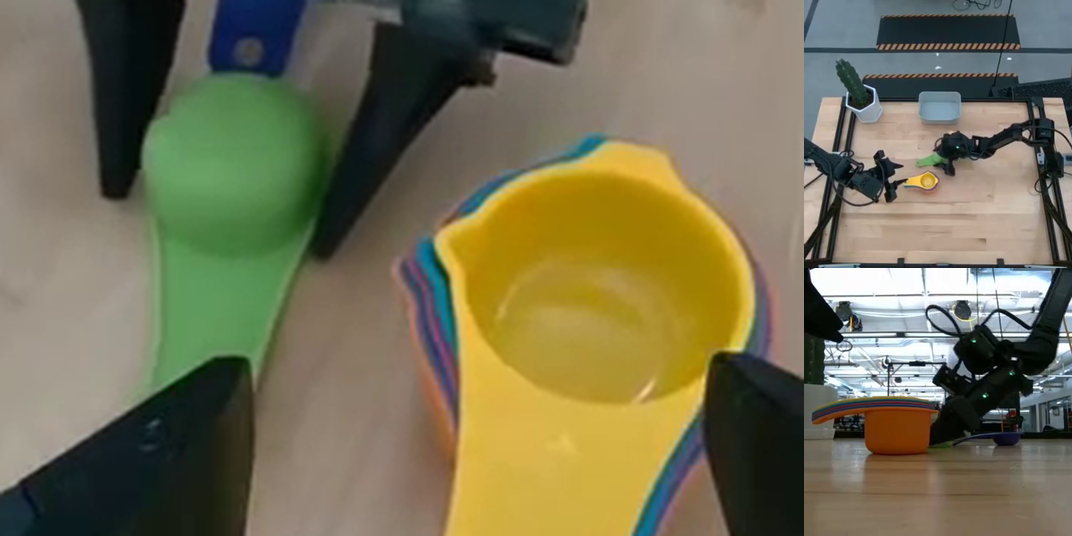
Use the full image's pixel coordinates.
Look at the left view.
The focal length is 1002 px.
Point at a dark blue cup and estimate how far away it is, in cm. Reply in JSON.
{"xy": [256, 16], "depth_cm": 35.4}
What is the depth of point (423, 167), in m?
0.329
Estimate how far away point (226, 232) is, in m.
0.294
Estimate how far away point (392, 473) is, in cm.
27.0
